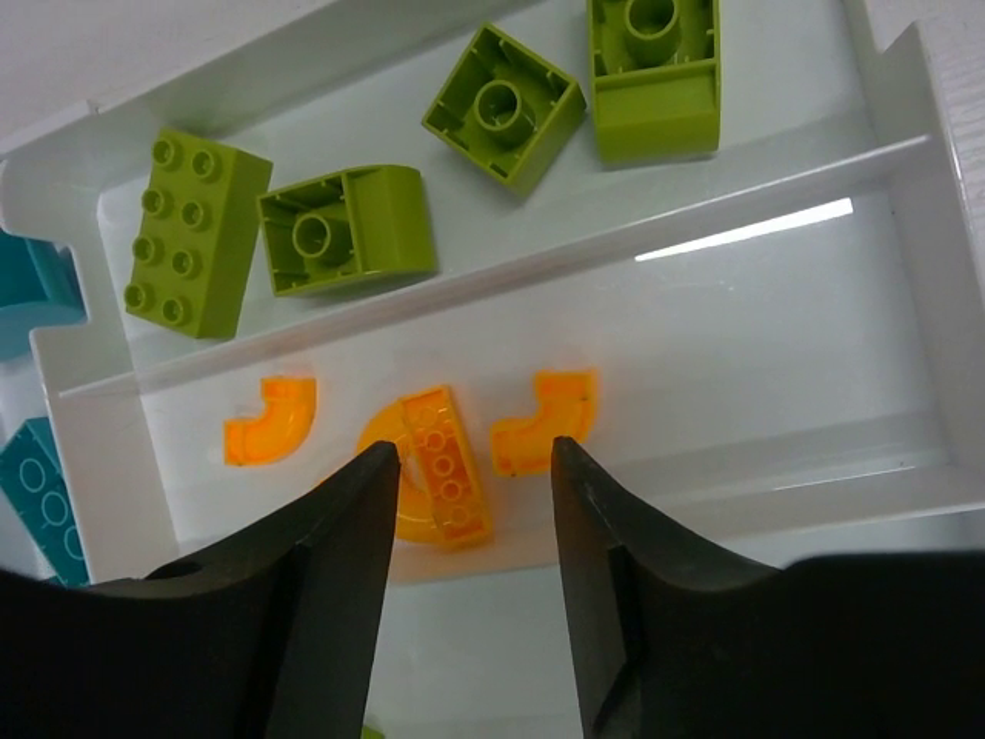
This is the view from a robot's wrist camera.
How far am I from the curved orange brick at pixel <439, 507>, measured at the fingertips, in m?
0.046

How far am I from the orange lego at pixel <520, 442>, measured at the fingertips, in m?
0.036

